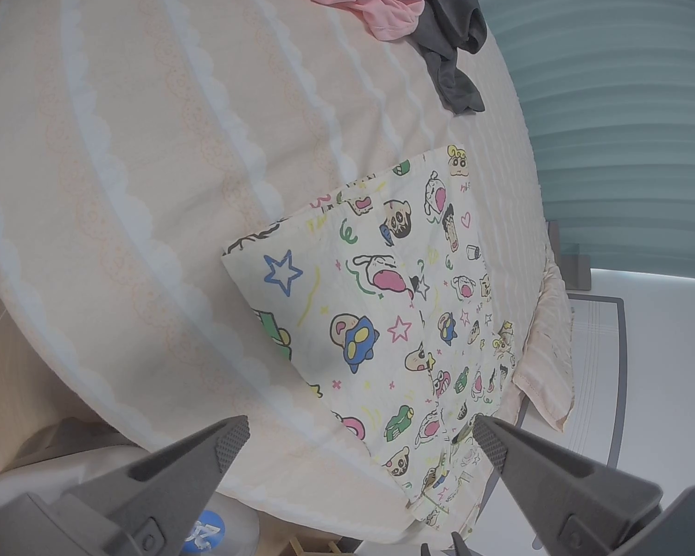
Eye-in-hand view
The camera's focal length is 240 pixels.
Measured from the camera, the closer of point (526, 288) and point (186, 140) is point (186, 140).
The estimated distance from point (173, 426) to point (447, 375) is 31.2 centimetres.
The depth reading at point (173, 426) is 11.1 centimetres.
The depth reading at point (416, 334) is 22.5 centimetres.
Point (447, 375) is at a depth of 29.8 centimetres.
